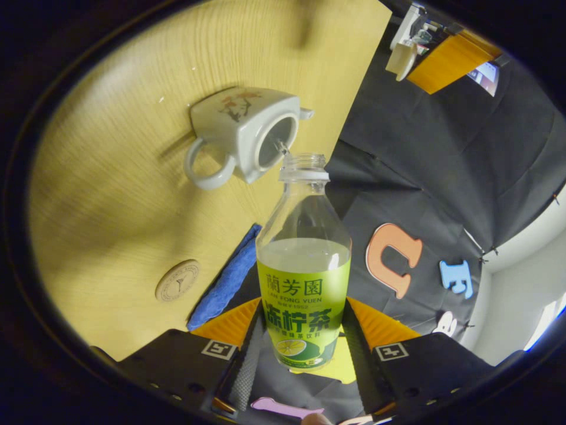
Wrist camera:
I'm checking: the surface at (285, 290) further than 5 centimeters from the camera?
Yes
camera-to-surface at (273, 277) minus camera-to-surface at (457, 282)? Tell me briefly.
Something like -58.6 centimeters.
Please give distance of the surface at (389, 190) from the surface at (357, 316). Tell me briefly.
About 91.4 centimeters apart.
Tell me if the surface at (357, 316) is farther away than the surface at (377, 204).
No
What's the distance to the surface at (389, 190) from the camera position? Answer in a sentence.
The depth is 83.7 centimeters.
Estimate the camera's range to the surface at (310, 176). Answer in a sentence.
It's about 10.5 centimeters away.
